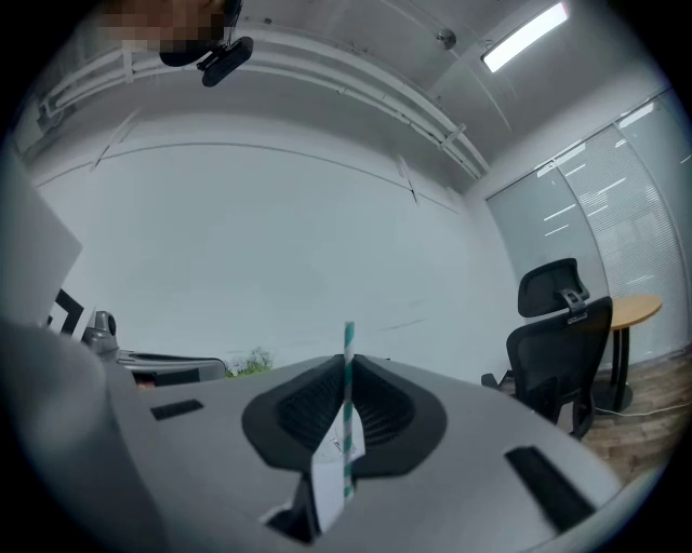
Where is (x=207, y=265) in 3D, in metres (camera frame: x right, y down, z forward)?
(-0.567, -0.043, 0.538)

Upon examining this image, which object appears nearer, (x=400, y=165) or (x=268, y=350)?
(x=268, y=350)

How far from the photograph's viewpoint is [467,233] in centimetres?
171.7

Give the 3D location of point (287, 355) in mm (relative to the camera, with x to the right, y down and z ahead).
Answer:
(-238, 315, 583)

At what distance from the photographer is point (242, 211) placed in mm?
665

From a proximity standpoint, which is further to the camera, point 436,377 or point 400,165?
point 400,165

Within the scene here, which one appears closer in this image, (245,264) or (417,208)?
(245,264)

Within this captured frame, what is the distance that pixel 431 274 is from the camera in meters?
1.120

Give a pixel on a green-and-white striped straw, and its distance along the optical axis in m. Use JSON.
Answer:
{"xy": [347, 402], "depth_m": 0.097}

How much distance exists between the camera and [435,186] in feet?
5.642

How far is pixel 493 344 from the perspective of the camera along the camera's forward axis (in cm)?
134.3

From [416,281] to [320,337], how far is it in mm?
708

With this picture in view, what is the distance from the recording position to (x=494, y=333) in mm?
1407

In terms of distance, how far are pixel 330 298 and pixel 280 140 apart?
1.116 metres

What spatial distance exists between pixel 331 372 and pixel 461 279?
1.605 meters

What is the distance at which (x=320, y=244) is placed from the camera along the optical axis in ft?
2.614

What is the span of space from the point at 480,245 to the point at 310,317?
2.360 m

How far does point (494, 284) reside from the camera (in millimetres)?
1743
